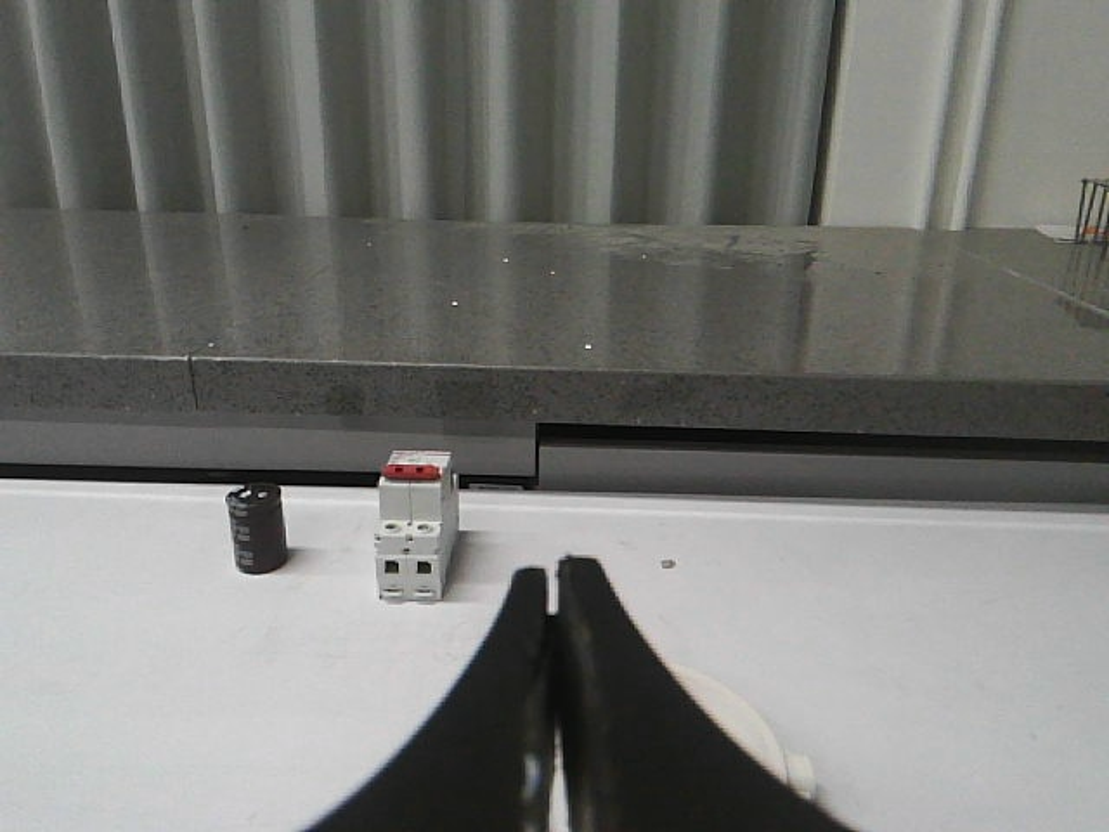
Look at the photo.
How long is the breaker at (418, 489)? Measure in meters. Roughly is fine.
0.08 m
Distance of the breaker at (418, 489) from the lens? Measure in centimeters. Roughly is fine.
47 cm
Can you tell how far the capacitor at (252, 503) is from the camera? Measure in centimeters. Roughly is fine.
48 cm
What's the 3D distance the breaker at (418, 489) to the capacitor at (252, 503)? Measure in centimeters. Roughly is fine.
10 cm
